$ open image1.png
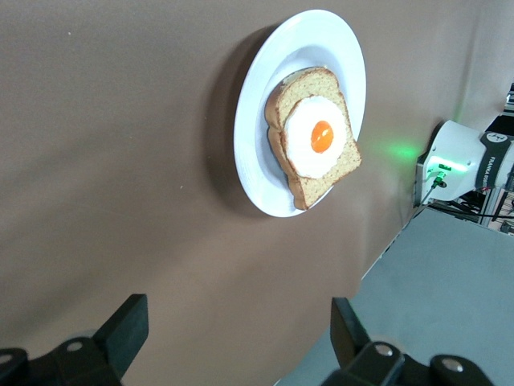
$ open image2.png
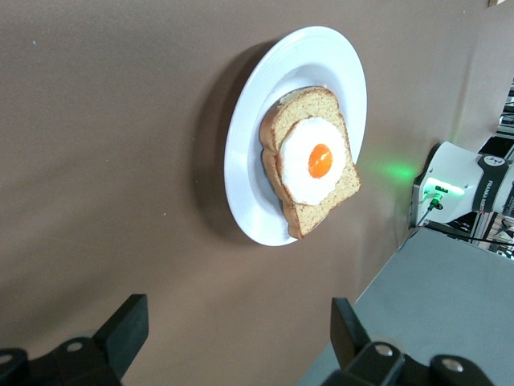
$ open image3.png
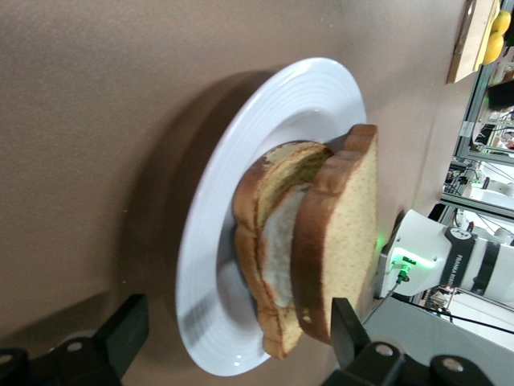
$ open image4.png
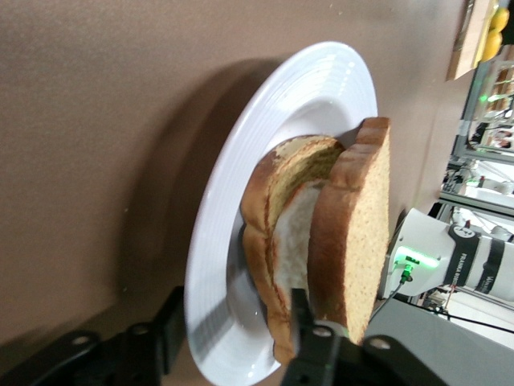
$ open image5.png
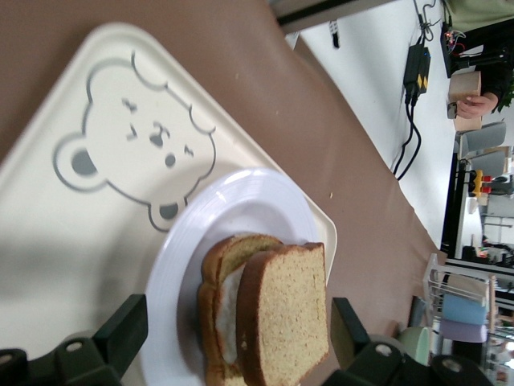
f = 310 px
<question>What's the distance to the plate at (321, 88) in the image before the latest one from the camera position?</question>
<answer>Estimated at 0.171 meters.</answer>
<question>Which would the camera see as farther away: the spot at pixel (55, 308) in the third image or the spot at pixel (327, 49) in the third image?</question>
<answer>It would be the spot at pixel (327, 49) in the third image.</answer>
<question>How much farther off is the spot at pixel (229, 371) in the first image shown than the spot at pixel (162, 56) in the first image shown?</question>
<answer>About 0.219 meters further away.</answer>
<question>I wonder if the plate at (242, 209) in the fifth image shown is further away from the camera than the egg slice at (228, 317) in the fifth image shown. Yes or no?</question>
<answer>Yes.</answer>
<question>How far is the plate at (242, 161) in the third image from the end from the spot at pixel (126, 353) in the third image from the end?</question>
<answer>Around 0.098 meters, point to point.</answer>
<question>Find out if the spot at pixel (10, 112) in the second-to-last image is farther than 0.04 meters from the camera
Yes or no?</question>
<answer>Yes.</answer>
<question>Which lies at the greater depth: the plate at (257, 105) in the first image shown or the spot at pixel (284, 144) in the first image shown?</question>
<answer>The spot at pixel (284, 144) in the first image shown is further.</answer>
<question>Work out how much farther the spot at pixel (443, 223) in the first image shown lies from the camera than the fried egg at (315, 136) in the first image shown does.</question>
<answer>The spot at pixel (443, 223) in the first image shown is farther by 1.245 meters.</answer>
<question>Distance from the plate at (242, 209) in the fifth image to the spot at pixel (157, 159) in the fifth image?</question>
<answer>It's about 0.094 meters.</answer>
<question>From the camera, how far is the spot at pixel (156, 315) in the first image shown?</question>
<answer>I'd say 0.323 meters.</answer>
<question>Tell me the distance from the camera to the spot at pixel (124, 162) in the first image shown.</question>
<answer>It's about 0.248 meters away.</answer>
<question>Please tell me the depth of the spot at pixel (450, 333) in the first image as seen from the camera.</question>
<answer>I'd say 1.177 meters.</answer>
